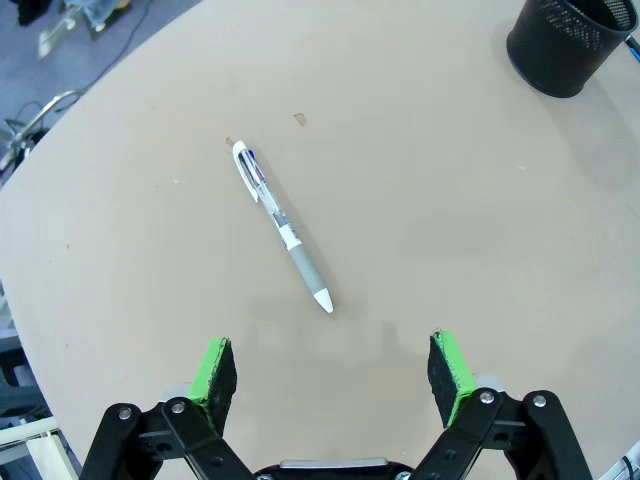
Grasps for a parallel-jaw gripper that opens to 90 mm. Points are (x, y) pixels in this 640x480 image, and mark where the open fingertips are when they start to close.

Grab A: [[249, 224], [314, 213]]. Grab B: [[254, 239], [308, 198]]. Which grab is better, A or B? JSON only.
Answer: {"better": "B", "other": "slips"}

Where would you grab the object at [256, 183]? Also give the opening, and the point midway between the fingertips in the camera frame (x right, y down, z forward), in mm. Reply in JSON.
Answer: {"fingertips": [[263, 233], [301, 210]], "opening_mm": 32, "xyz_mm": [-26, -16, 255]}

